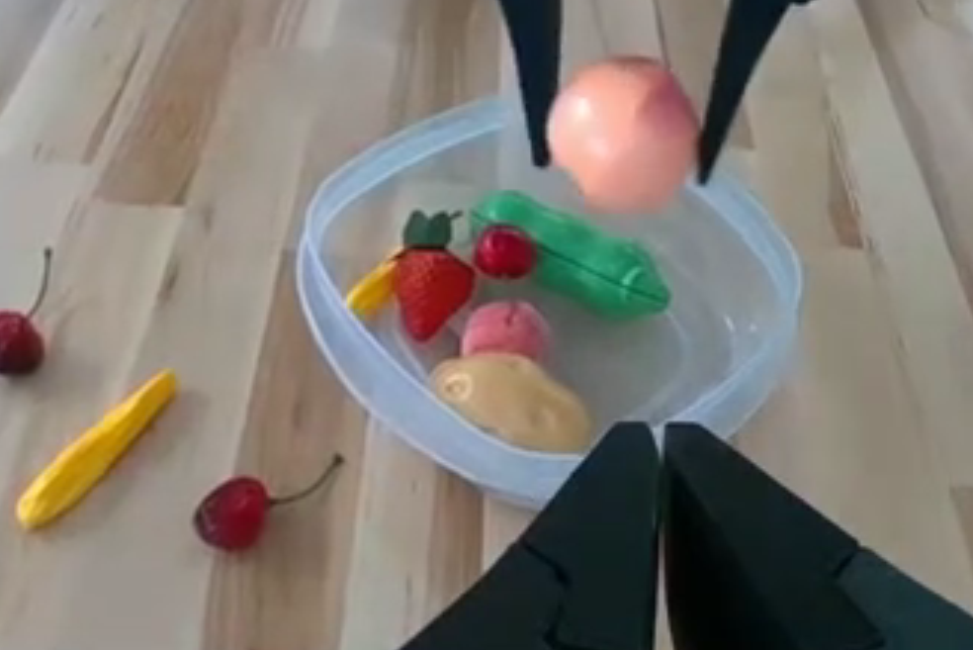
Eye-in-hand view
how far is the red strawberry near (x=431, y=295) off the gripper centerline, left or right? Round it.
Left: 3 inches
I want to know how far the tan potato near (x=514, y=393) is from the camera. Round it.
13 inches
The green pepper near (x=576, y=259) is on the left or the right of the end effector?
Left
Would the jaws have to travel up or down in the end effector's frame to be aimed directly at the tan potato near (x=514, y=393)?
Down
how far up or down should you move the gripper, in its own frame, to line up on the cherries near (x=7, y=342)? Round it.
Down: 3 inches
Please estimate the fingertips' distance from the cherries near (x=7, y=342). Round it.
12 inches
